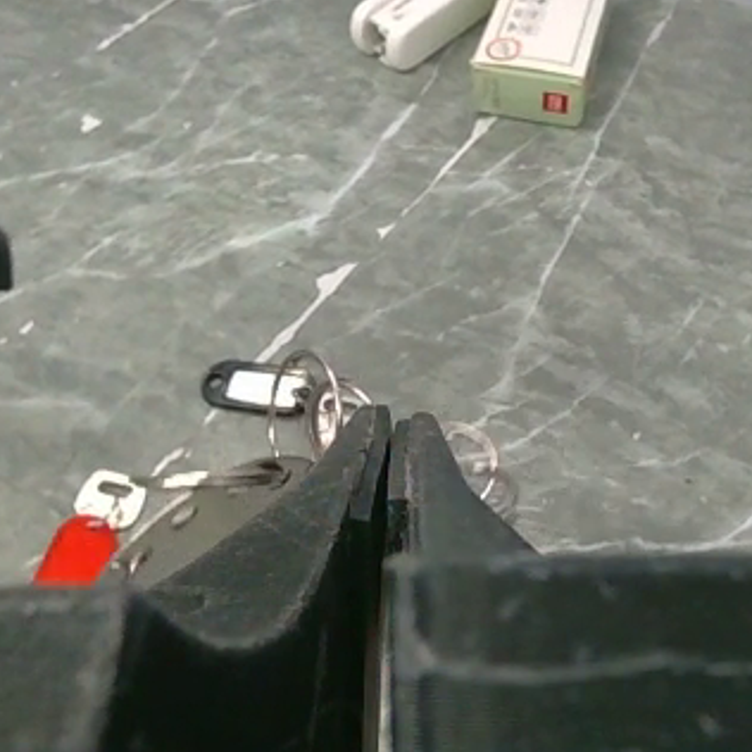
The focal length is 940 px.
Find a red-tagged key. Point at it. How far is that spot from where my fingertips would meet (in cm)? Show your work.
Where the fingertips would meet: at (412, 423), depth ≈ 14.9 cm
Red-tagged key: at (84, 548), depth ≈ 33.7 cm
Forward = object depth − fingertip depth = 33.7 − 14.9 = 18.8 cm
Right of the fingertips ≈ -12.2 cm
Down from the fingertips ≈ 6.7 cm
Straight-line distance = √(forward² + right² + down²) = √(18.8² + (-12.2)² + 6.7²) = 23.4 cm
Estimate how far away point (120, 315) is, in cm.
41.2
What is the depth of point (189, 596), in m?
0.076
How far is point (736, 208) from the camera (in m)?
0.432
